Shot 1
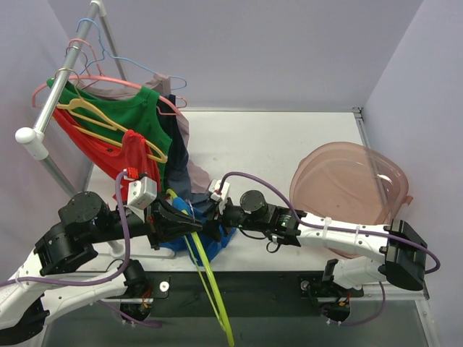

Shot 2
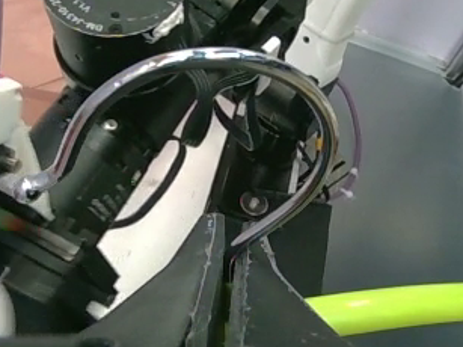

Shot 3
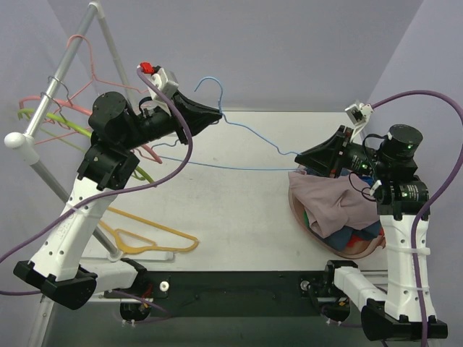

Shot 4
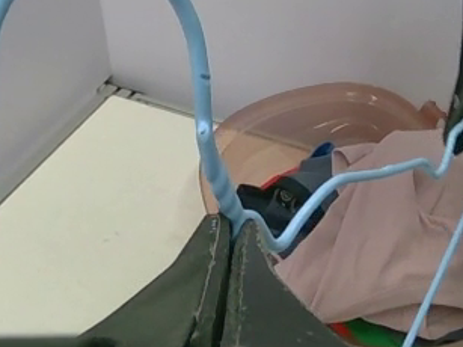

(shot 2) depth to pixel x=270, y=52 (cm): 31.0
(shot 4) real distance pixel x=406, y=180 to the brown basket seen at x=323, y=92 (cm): 29.6
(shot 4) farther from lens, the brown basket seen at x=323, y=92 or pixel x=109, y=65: pixel x=109, y=65
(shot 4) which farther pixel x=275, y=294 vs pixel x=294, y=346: pixel x=275, y=294
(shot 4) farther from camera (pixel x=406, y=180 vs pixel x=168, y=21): pixel x=168, y=21
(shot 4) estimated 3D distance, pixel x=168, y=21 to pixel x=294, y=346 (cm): 91.6
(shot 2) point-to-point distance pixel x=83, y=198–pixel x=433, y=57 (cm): 74.9
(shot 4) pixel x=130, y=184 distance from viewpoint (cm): 86.3
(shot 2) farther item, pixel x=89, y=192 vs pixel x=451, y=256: pixel x=451, y=256
